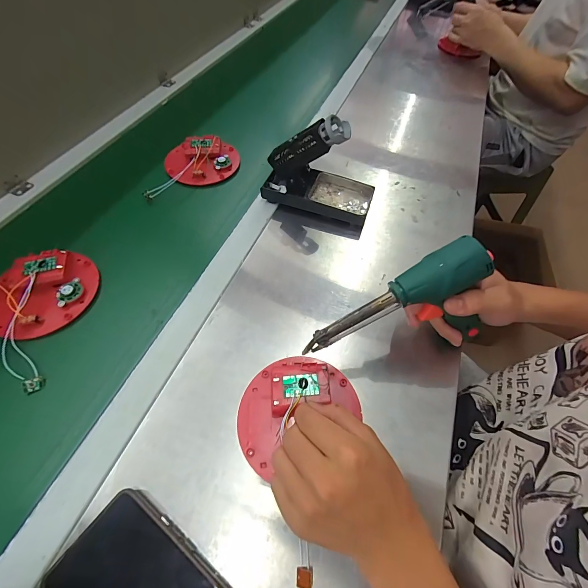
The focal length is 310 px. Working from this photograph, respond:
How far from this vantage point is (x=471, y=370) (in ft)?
1.515

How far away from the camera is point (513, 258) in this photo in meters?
1.097

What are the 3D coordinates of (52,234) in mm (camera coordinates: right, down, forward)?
(-668, -168, 904)

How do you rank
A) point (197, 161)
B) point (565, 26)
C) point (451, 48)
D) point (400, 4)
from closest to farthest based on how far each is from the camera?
1. point (197, 161)
2. point (565, 26)
3. point (451, 48)
4. point (400, 4)

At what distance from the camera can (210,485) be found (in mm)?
298

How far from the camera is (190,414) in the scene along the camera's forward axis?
1.073 feet

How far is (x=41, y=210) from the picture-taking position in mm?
871

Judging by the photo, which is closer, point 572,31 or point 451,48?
point 572,31

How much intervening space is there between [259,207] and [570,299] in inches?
16.54

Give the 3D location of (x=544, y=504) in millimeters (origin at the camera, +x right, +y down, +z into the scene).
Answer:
(178, 148, 216)

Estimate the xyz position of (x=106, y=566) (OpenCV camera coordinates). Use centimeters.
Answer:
(-14.3, 20.9, 25.9)

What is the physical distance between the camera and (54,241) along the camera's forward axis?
91.2 centimetres

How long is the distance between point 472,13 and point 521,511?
108.1cm

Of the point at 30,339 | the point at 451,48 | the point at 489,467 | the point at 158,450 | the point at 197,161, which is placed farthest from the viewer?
the point at 451,48

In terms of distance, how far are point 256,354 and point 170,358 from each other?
3.83 inches

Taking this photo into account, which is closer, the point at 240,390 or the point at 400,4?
the point at 240,390

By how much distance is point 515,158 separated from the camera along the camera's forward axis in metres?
0.871

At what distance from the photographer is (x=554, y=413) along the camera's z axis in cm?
24.0

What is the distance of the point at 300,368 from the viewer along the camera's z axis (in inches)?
13.01

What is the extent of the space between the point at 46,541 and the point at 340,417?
0.263 m

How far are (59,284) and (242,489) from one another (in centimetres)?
33.1

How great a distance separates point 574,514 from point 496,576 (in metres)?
0.090
